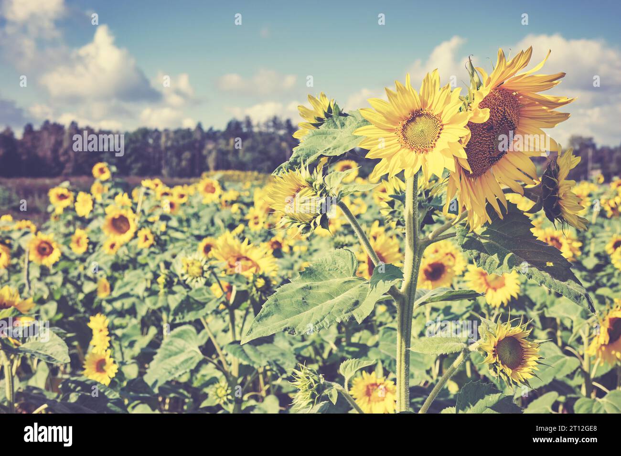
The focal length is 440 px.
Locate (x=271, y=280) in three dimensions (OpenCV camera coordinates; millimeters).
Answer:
(-244, 324, 2719)

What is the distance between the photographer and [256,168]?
38.0 meters

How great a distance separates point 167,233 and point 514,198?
11.3 ft

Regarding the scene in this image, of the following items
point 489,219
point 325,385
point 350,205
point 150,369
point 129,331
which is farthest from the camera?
point 350,205

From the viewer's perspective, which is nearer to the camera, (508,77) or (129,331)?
(508,77)

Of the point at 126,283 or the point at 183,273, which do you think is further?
the point at 126,283

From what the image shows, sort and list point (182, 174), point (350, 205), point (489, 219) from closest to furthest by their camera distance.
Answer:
point (489, 219), point (350, 205), point (182, 174)

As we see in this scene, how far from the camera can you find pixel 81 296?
4.65 meters

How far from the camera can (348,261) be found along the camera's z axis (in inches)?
58.5

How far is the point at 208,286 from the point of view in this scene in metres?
2.90

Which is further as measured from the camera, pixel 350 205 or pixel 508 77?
pixel 350 205

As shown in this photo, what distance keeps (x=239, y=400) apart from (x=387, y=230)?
205cm

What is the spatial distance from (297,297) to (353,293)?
0.57 ft

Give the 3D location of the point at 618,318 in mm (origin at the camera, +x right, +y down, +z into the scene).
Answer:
(1805, 533, 2568)

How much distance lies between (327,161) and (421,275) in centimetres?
198

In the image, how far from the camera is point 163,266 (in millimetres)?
3631

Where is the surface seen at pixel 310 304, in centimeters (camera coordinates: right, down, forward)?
(0, 22, 129)

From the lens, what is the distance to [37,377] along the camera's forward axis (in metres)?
3.40

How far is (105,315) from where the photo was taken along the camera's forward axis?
4.15 meters

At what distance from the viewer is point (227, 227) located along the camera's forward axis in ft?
18.1

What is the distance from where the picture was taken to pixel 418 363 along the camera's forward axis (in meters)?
2.62

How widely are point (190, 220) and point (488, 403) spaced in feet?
20.4

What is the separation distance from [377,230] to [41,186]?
2909 centimetres
